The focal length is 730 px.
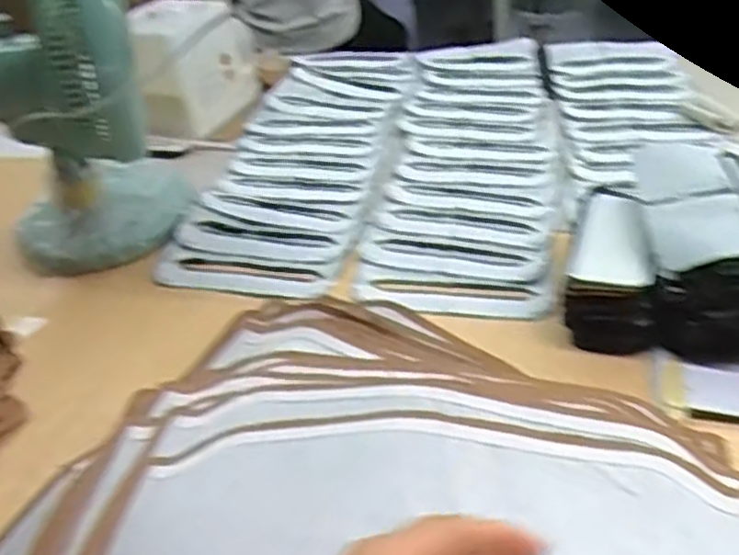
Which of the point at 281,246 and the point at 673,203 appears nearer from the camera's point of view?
the point at 673,203

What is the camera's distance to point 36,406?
65.7 centimetres

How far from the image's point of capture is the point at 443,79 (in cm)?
120.6

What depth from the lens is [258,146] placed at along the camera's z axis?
3.423ft

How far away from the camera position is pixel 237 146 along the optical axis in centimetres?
106.1

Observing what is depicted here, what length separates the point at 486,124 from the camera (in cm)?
106.8

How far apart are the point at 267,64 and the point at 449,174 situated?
21.77 inches

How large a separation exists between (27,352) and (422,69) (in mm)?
798

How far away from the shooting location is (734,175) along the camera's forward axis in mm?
703

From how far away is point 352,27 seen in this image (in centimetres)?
238.6

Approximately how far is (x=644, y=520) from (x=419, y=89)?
2.821ft

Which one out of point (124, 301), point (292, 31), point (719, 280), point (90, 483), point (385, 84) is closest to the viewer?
point (90, 483)

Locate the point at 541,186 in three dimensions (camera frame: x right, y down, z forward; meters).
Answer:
(0.213, -0.113, 0.906)

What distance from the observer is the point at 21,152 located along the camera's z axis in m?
1.479

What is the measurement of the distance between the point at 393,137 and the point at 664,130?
372 mm

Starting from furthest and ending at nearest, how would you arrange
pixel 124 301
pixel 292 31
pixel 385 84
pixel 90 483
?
1. pixel 292 31
2. pixel 385 84
3. pixel 124 301
4. pixel 90 483

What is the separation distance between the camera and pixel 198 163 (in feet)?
3.211

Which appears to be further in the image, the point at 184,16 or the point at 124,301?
the point at 184,16

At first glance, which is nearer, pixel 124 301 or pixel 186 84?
pixel 124 301

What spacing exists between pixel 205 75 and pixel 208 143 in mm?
99

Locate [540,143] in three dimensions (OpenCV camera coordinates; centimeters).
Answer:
(23.4, -18.3, 100.2)

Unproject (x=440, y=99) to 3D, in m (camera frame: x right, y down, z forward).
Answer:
(0.111, -0.276, 1.139)

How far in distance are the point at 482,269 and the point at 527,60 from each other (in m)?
0.616
